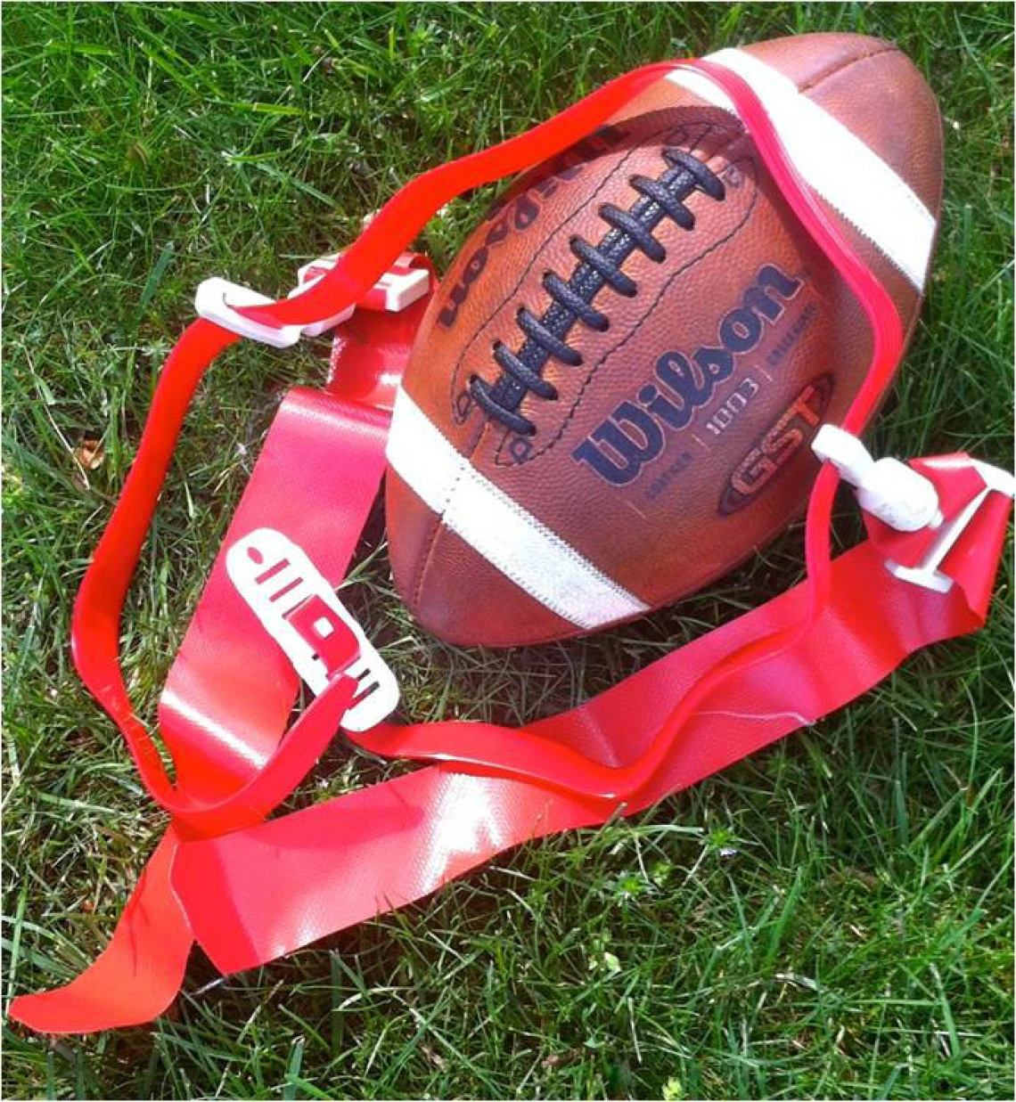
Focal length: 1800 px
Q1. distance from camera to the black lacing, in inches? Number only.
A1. 24.6

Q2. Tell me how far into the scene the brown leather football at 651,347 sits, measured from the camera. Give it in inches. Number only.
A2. 24.5

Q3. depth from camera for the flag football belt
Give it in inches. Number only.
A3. 27.1

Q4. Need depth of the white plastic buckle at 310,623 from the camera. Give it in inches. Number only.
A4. 28.1

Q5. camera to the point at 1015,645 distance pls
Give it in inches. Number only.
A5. 28.1

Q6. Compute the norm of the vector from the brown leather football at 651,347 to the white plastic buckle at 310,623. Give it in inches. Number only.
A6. 7.3

